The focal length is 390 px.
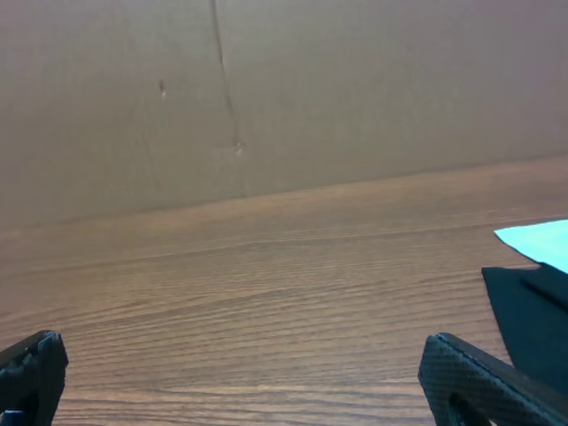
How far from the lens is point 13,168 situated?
2.079ft

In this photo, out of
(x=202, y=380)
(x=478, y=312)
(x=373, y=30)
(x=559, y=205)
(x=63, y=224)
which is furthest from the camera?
(x=63, y=224)

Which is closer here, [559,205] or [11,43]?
[559,205]

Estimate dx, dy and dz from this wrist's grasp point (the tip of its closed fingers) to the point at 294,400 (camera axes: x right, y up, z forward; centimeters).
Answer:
(1.8, -10.6, 19.5)

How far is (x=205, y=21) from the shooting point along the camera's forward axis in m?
0.540

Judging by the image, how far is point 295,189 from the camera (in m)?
0.641

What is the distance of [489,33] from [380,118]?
17.5 centimetres

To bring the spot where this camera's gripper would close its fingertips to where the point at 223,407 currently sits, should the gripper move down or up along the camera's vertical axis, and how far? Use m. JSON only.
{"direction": "down", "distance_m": 0.115}

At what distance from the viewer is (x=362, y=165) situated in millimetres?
625

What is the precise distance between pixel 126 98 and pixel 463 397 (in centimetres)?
61.7

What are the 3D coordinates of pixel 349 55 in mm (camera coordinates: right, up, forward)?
(93, 226, 560)

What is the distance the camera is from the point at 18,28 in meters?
0.539

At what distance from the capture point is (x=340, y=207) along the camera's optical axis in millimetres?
558

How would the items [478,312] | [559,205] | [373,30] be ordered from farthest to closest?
1. [373,30]
2. [559,205]
3. [478,312]

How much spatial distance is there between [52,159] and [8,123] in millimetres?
90

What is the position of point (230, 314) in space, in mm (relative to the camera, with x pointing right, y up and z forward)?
(-55, -103, 387)

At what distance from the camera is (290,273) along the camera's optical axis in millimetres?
434

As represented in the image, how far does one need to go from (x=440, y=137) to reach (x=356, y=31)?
0.204 meters

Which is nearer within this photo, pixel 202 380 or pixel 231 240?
pixel 202 380

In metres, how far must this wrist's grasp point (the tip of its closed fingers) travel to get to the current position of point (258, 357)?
0.254

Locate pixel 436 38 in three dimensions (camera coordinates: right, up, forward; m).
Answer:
(0.209, 0.242, 0.553)

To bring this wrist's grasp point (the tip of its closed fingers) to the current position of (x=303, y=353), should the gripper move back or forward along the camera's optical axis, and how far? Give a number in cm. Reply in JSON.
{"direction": "forward", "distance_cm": 23.5}

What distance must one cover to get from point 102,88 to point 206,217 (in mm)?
262

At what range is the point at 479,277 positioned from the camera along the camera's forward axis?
0.386 m

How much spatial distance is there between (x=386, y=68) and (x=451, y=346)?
1.792 ft

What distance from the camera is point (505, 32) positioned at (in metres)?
0.551
